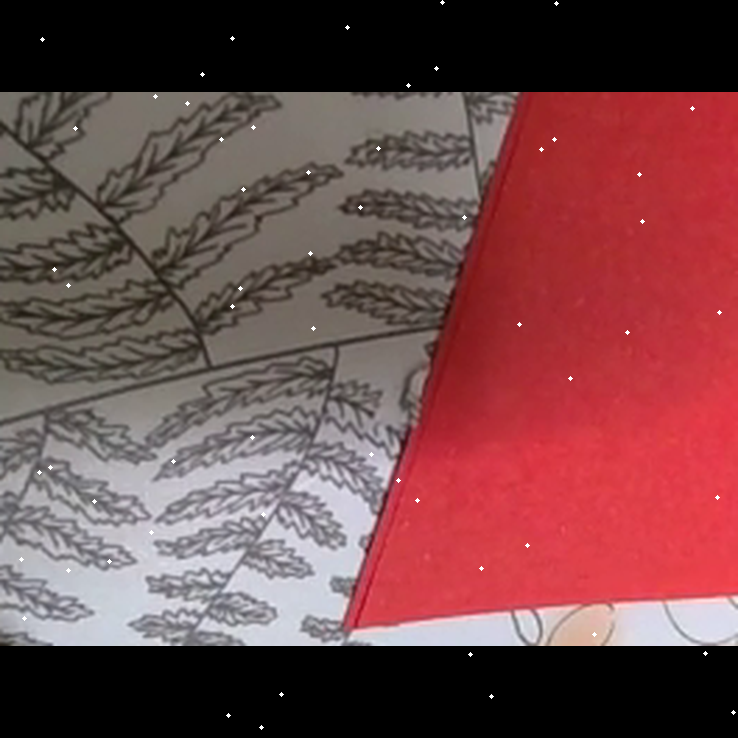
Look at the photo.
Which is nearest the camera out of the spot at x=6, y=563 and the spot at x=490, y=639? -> The spot at x=6, y=563
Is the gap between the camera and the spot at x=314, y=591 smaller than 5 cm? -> No
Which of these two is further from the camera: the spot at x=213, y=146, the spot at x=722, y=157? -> The spot at x=722, y=157
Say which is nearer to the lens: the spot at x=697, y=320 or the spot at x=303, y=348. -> The spot at x=303, y=348
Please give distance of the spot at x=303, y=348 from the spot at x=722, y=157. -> Around 4.5 cm
